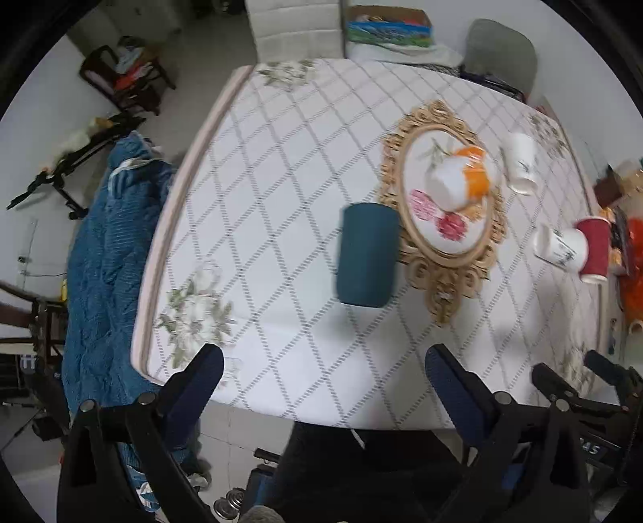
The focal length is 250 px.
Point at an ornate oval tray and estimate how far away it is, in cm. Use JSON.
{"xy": [447, 251], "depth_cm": 30.1}
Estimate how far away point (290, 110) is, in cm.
36.9
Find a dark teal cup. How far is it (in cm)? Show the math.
Location: (369, 248)
Edges: (363, 305), (374, 203)
Apparent span = sqrt((374 - 363)^2 + (305 - 203)^2) = 103 px
Real span ≈ 10.8 cm
Distance = focal length * real span / apparent span = 250 * 10.8 / 103 = 26.2 cm
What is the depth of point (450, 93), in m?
0.36
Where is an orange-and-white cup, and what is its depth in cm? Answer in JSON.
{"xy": [461, 180], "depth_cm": 25.1}
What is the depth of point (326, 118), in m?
0.36
